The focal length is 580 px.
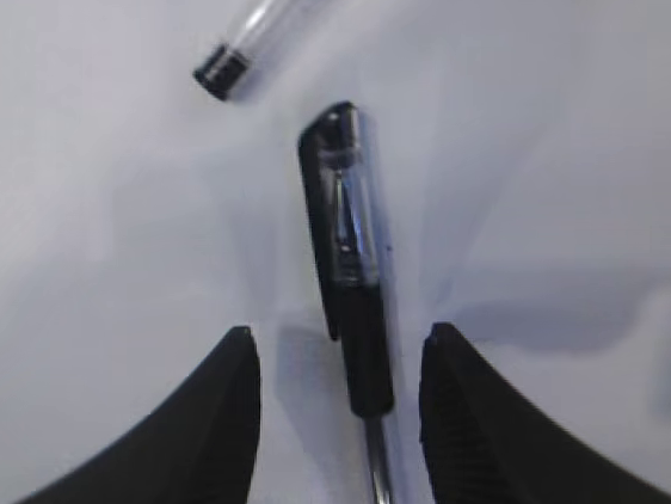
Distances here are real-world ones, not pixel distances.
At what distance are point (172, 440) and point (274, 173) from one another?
6.1 centimetres

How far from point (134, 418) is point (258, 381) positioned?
44 millimetres

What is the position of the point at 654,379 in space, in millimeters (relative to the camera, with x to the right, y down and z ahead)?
(76, 30, 142)

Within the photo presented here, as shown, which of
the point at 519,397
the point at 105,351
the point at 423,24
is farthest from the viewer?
the point at 105,351

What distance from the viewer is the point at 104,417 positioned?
0.461 feet

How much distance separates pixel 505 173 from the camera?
12.5 cm

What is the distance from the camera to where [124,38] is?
11.4 centimetres

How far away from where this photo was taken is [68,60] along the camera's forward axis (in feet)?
0.379

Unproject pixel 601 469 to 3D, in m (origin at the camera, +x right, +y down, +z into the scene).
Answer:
(0.031, 0.026, 0.071)

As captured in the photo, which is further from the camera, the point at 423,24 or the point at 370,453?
the point at 370,453

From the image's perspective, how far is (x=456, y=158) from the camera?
0.124 metres

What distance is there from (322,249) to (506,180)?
0.139ft

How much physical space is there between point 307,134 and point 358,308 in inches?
1.51

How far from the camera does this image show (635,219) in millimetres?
129

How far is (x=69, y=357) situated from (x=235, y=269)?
0.142ft

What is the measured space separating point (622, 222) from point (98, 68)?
0.378 feet

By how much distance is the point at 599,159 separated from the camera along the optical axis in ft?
0.409

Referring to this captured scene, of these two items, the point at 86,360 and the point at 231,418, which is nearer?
the point at 231,418

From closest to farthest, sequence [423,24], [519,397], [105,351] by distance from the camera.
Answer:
[519,397] < [423,24] < [105,351]

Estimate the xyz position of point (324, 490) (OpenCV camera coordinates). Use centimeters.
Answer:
(-0.3, 5.8, 14.8)

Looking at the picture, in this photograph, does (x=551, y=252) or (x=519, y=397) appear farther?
(x=551, y=252)

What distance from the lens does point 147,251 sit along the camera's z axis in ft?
0.421

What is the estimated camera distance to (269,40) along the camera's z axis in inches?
4.53
